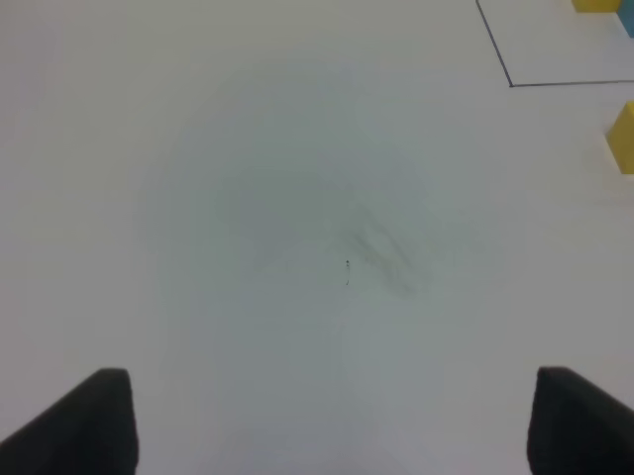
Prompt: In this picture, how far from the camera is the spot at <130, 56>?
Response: 525 mm

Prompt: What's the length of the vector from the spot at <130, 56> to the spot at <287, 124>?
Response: 157 mm

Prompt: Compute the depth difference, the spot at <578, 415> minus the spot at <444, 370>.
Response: -274 mm

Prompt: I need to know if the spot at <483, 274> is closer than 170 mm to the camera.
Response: nope

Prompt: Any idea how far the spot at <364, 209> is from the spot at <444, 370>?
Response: 133 mm

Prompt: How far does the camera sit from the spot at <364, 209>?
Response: 445 mm

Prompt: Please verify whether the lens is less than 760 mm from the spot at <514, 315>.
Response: yep

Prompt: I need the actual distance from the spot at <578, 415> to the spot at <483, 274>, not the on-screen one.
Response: 322 mm

